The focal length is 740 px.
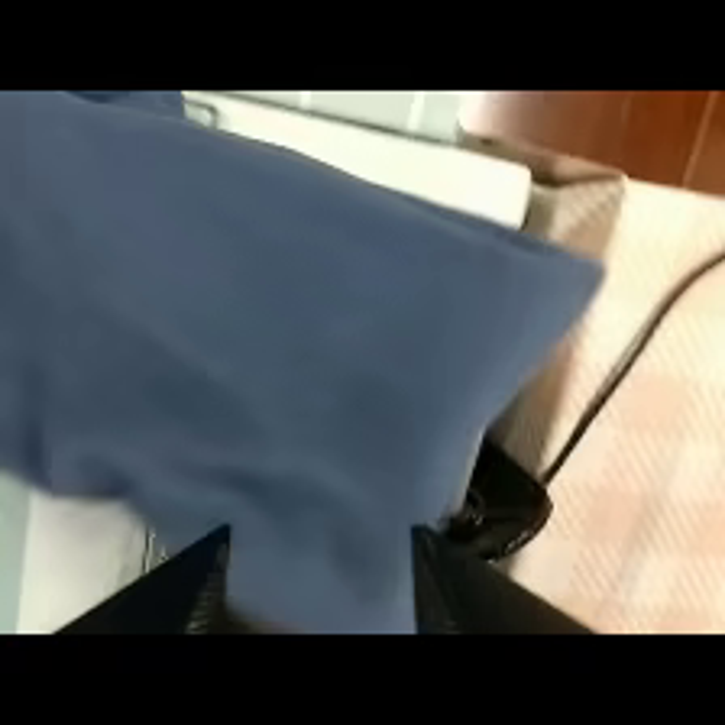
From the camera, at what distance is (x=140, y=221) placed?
13.48 inches

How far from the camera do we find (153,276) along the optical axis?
348mm

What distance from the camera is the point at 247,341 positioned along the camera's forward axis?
356 mm

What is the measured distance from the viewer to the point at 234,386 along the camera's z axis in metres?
0.361

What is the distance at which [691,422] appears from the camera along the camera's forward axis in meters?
0.440

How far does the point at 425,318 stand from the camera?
348 millimetres

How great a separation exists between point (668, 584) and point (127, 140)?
0.403m

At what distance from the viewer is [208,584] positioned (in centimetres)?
16.5

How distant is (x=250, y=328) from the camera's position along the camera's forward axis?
13.97 inches

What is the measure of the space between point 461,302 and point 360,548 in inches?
5.24

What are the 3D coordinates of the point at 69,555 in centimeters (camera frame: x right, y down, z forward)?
(-12.9, 8.0, 39.1)

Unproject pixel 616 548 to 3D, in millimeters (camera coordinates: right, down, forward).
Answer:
(183, 88, 450)

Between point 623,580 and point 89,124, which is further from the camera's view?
point 623,580

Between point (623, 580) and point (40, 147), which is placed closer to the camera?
point (40, 147)

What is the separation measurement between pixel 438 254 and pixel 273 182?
0.268 ft

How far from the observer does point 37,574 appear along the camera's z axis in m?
0.390

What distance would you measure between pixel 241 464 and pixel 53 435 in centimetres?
9.4

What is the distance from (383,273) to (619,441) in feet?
0.625

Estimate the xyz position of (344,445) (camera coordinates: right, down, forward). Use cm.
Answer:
(1.5, 2.1, 36.7)

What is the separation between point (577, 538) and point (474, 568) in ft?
1.006
